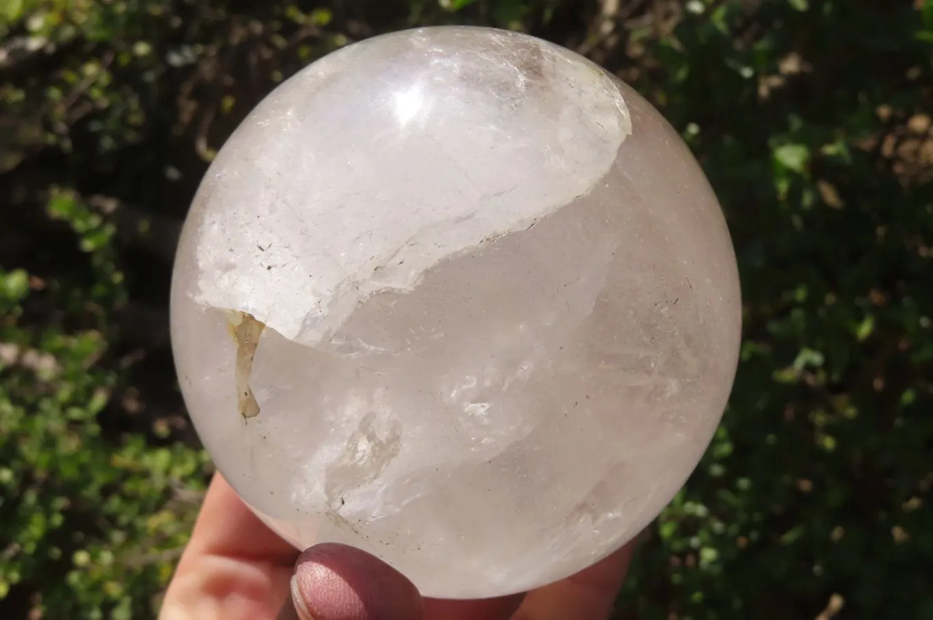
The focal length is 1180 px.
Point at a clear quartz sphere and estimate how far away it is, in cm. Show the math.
Location: (456, 307)
Edges: (219, 158), (699, 456)
Size in pixels = √((699 − 219)² + (456 − 158)²) = 565 px
True size ≈ 9.3 cm
Distance = focal length × true size / size in pixels = 1180 × 9.3 / 565 = 19.4 cm
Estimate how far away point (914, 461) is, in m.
0.271
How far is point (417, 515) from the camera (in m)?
0.194
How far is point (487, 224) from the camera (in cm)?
18.9
